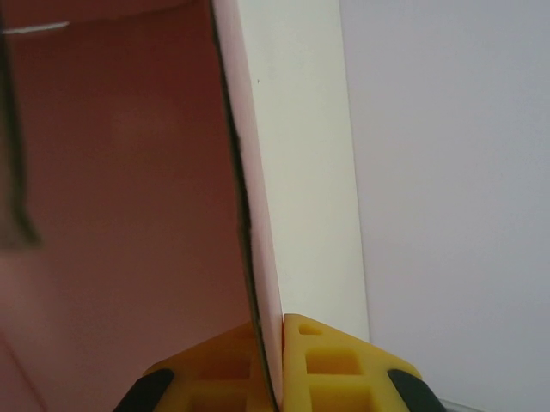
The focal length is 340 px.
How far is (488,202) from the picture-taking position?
1.339 ft

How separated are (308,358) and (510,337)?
0.541m

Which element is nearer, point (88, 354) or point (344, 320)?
point (88, 354)

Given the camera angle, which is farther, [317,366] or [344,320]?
[344,320]

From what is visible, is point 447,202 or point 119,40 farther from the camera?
point 447,202

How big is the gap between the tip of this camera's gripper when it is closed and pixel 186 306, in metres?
0.112

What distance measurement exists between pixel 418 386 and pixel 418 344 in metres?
0.589

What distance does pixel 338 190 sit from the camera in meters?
0.427

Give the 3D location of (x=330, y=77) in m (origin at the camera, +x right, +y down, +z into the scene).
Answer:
(0.061, -0.147, 0.384)

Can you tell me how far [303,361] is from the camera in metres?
0.068

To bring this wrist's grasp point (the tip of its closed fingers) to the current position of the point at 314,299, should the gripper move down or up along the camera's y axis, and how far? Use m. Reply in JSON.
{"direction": "down", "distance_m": 0.070}

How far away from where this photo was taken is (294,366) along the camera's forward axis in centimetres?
6.5

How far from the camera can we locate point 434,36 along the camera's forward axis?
365 mm

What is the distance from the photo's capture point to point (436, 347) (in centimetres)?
55.0

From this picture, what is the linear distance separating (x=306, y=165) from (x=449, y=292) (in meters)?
0.320

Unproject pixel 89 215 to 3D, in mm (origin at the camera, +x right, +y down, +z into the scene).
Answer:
(-91, 5, 162)

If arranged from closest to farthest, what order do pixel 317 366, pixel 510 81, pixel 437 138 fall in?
pixel 317 366 < pixel 510 81 < pixel 437 138

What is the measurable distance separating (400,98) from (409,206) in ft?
0.484

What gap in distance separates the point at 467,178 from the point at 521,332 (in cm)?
23.9

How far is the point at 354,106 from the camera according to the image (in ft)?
1.453

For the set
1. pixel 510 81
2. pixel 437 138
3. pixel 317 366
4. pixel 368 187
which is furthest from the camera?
pixel 368 187

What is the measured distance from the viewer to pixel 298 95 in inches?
12.42

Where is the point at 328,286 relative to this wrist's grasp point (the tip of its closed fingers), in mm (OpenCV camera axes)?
(63, 64, 318)

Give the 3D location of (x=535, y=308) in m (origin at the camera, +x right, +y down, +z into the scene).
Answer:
(0.339, 0.135, 0.435)

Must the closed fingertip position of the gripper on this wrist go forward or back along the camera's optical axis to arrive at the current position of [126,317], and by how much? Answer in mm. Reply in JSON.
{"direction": "forward", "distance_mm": 76}

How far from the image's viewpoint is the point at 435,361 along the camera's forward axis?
0.566 m

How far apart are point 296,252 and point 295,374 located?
0.880 ft
